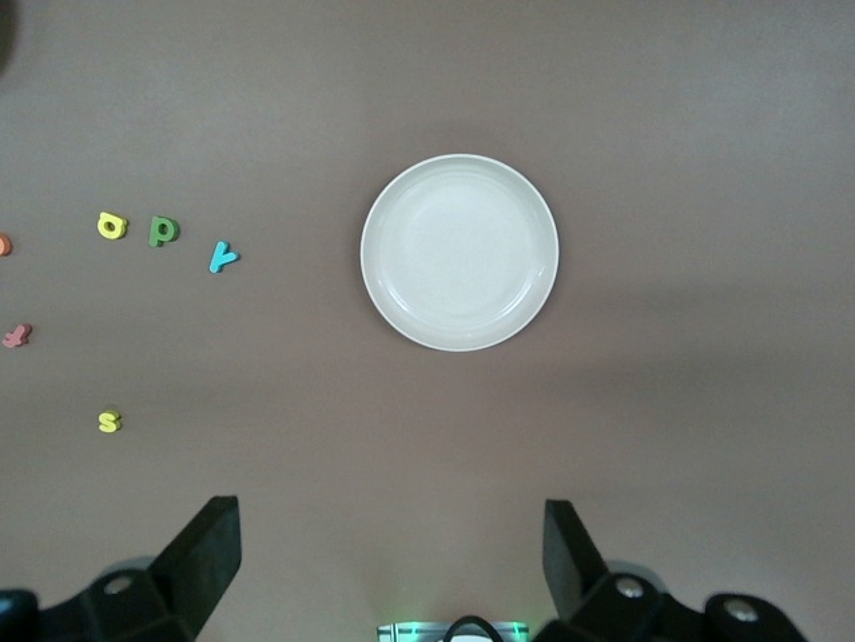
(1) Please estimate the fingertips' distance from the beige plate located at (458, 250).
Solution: 0.400 m
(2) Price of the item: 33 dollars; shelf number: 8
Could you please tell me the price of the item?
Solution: The price of the item is 33 dollars.
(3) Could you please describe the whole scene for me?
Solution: A plain greyish-brown surface is seen from above, with a round white plate near the middle. Small letter-shaped pieces in yellow, green, blue and reddish colors are scattered on the left side. Two black gripper fingers reach in from the bottom, with a shiny, greenish-lit object partly visible between them.
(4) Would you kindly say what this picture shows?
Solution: It shows a round white plate and several small colorful letter-shaped pieces on a plain greyish-brown surface, with black gripper parts at the bottom edge.
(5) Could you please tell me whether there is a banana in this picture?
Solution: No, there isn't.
